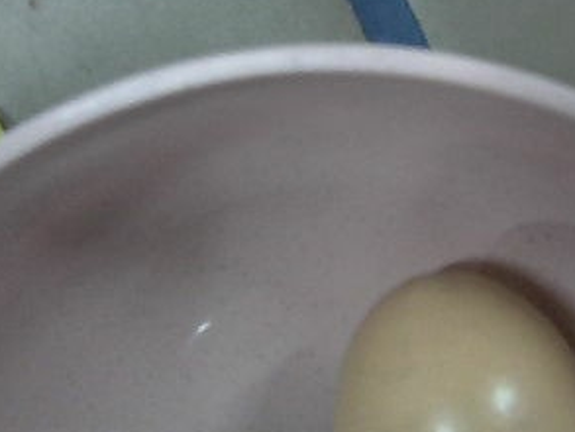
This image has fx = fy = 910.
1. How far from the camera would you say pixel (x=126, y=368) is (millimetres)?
Approx. 169 mm.
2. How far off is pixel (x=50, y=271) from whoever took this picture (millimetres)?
Approx. 144 mm.
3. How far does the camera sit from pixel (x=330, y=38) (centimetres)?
Approx. 17.1 cm.
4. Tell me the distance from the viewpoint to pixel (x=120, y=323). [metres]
Approx. 0.165 m.
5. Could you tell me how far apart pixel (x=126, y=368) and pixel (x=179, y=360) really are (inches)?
Approx. 0.4 in.
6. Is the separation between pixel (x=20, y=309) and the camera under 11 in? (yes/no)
Yes.
